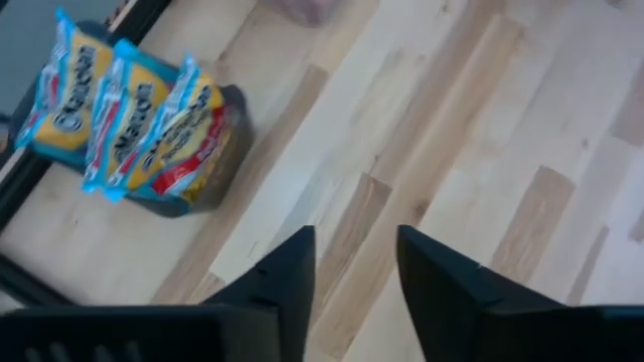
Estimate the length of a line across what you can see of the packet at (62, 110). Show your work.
Real span ≈ 11.6 cm
Edge pixels: (48, 155), (86, 35)
Span in pixels = √((86 - 48)² + (155 - 35)²) = 126 px
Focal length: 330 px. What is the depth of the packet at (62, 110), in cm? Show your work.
Distance from the camera = focal length × real span / span in pixels = 330 × 11.6 / 126 = 30.4 cm
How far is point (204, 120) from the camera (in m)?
0.30
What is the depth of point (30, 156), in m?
0.37
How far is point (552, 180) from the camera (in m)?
0.37
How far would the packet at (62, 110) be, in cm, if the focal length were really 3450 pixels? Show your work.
Distance from the camera = focal length × real span / span in pixels = 3450 × 11.6 / 126 = 317.6 cm
